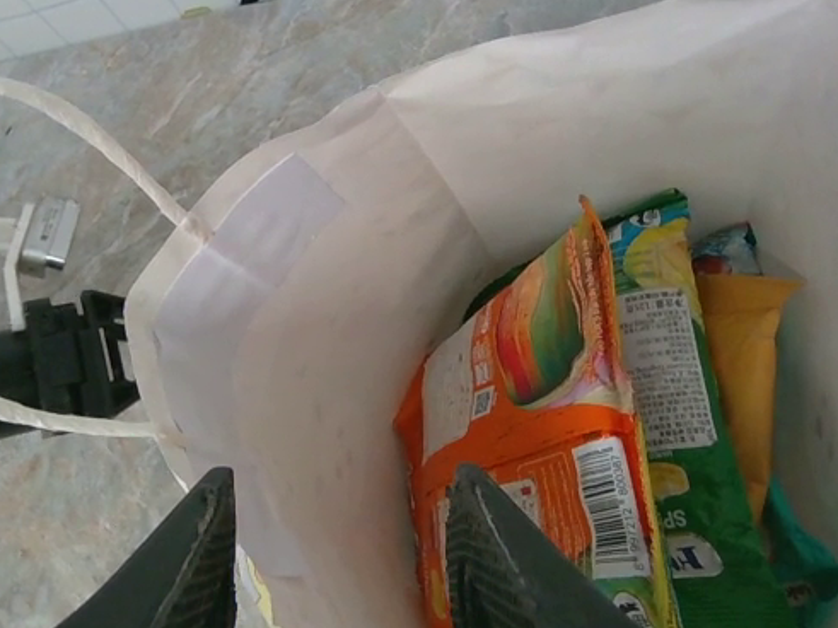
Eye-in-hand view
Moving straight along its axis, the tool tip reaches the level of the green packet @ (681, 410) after 0.107 m.
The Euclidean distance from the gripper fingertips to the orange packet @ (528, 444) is 0.142 m.
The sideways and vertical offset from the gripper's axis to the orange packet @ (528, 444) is 0.062 m to the right and 0.079 m down.
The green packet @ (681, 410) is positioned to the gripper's right.
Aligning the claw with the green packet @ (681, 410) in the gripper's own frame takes 0.114 m to the right and 0.069 m down.
